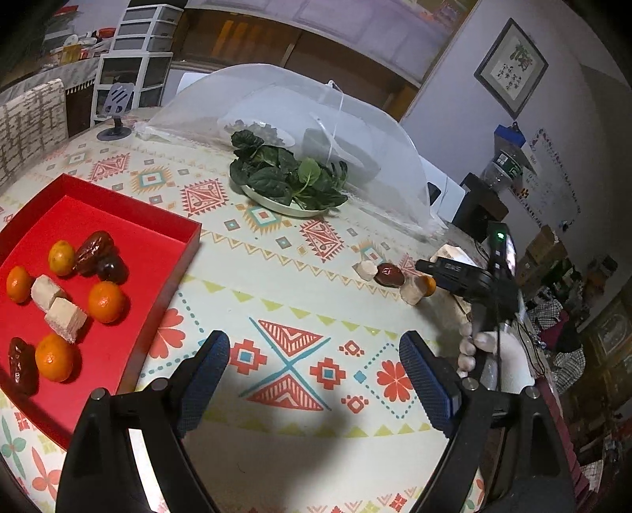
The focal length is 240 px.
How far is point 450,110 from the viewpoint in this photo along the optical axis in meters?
1.108

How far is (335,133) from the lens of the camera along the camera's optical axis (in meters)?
0.510

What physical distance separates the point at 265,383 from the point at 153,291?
5.06 inches

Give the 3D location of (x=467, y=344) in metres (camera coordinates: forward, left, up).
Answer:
(0.237, -0.180, -0.093)

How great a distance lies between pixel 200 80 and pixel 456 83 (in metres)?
1.468

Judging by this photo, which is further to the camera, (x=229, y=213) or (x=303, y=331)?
(x=229, y=213)

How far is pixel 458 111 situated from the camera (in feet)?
3.621

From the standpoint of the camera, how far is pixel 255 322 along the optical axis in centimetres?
21.6

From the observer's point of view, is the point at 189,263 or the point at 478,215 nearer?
the point at 189,263

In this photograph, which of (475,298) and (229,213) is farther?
(229,213)

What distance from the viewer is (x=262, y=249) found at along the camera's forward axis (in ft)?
0.930

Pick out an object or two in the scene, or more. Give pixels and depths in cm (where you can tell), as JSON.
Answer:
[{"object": "clear mesh food cover", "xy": [316, 122]}, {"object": "orange", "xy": [429, 285], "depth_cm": 33.7}, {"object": "chair", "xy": [30, 122]}, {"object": "red tray", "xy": [166, 225], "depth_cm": 21.7}, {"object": "pale cube", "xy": [366, 269], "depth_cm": 32.4}, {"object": "dark red fruit", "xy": [389, 274], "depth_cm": 32.7}]

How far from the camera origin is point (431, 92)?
104.8 centimetres

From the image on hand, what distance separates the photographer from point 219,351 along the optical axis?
9.8cm

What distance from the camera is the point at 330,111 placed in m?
0.474

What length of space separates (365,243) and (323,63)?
131.6cm

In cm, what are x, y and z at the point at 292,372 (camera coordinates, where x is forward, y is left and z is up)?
(19.8, 2.0, -9.3)

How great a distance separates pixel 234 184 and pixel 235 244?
13.6 centimetres
